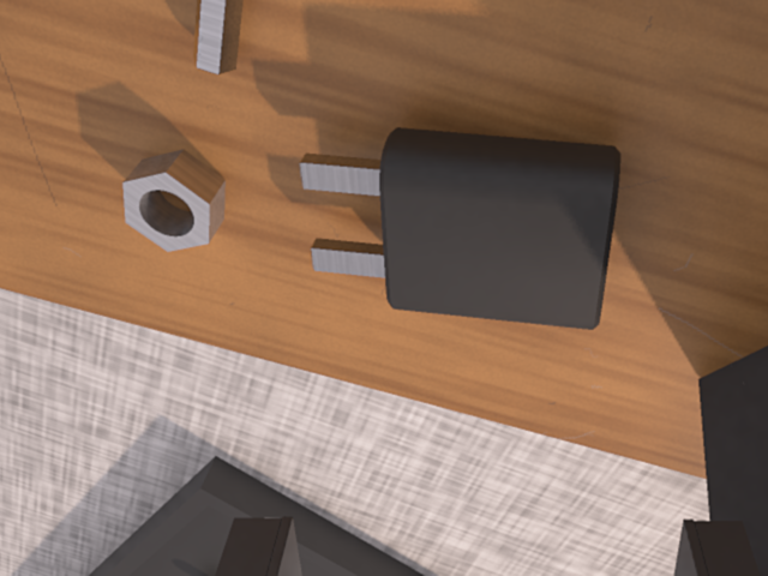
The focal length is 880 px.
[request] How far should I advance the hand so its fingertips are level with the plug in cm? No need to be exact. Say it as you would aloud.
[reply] five centimetres
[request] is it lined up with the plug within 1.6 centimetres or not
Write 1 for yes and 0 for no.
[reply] 0
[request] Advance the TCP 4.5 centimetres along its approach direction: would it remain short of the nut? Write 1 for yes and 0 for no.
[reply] 1
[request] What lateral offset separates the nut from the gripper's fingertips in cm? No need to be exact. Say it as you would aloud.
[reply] seven centimetres left
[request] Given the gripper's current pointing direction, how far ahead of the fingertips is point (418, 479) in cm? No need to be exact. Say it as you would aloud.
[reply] nine centimetres
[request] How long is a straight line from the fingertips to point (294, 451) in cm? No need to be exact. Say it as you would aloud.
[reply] thirteen centimetres
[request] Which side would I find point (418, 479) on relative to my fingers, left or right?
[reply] left
